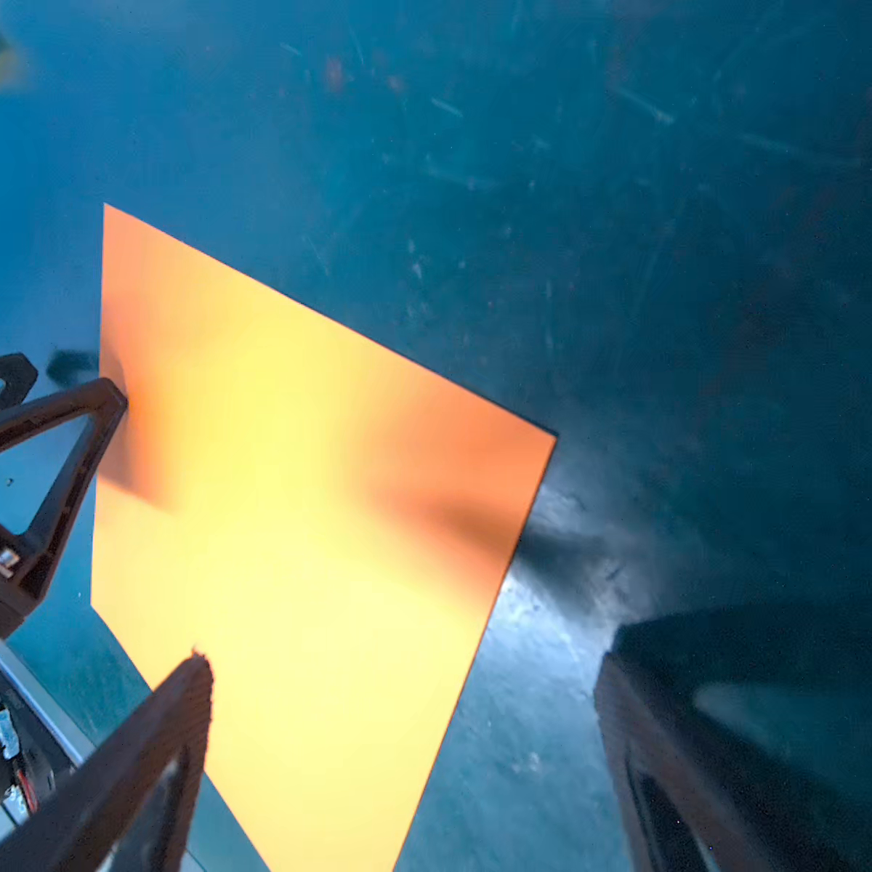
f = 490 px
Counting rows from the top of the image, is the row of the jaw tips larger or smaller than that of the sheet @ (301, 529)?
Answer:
Larger.
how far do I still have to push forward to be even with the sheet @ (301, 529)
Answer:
5.4 centimetres.
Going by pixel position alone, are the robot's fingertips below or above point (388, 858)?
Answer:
Above.
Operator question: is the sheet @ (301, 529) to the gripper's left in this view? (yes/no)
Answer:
Yes.
